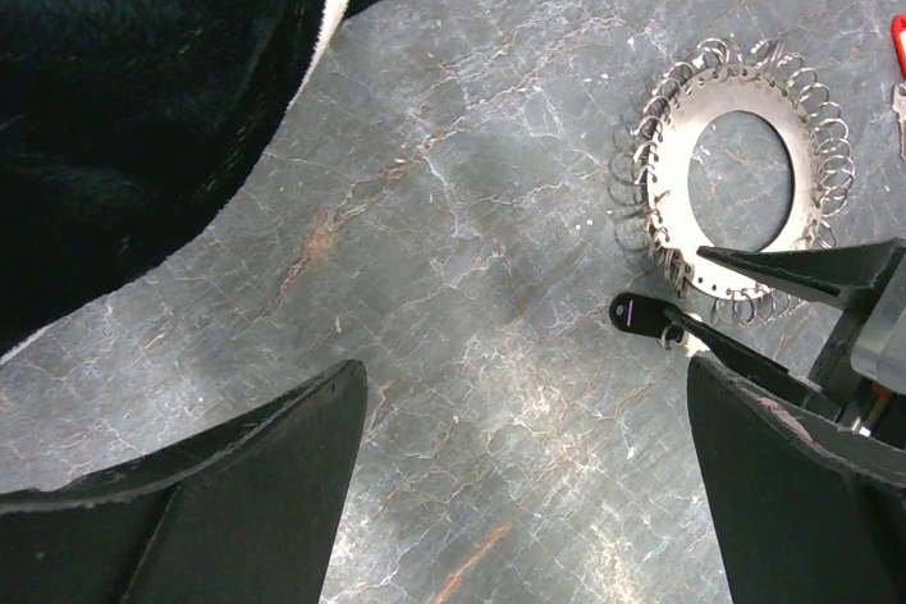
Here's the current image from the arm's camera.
**Question:** How distant is the red-headed key @ (904, 28) from the gripper fingertips (mm)? A rough figure will do. Reply in plain English.
**Answer:** About 408 mm straight-line.

